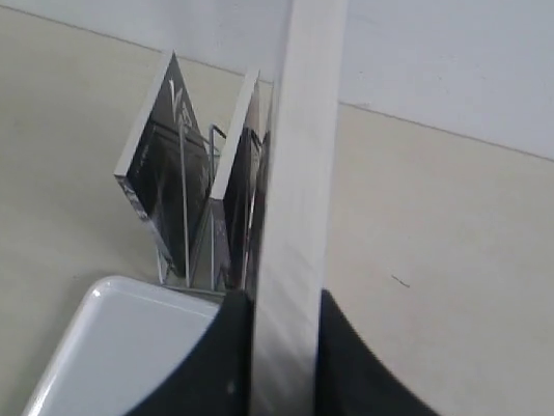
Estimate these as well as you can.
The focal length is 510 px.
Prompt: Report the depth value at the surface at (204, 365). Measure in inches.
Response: 3.3

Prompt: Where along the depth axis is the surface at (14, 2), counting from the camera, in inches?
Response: 31.5

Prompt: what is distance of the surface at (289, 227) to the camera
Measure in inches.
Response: 3.6

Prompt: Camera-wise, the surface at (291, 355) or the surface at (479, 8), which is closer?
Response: surface at (291, 355)

